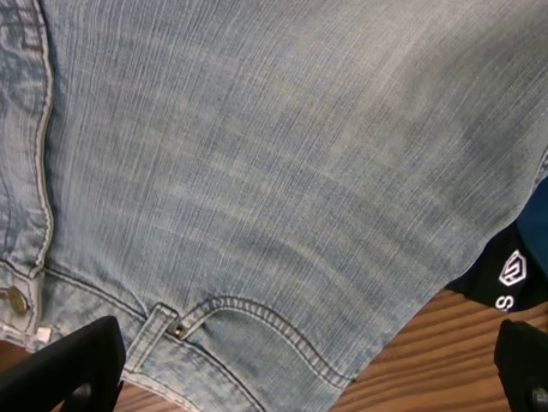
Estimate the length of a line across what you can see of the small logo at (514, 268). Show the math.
Real size ≈ 1.6 cm
Opposite edges: (501, 282), (524, 259)
Size in the image = √((524 − 501)² + (282 − 259)²) = 33 px
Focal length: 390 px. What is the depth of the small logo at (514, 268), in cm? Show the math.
Depth = focal length × real size ÷ size in the image = 390 × 1.6 ÷ 33 = 18.9 cm
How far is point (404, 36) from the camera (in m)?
0.18
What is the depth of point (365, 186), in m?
0.20
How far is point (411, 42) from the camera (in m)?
0.18
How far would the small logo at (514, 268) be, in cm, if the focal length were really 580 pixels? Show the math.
Depth = focal length × real size ÷ size in the image = 580 × 1.6 ÷ 33 = 28.1 cm
